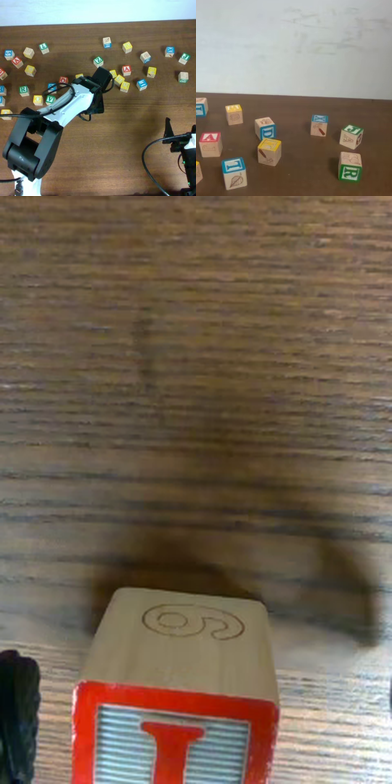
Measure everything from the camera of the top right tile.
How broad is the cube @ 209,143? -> 3.5cm.
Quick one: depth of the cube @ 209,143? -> 38.3cm.
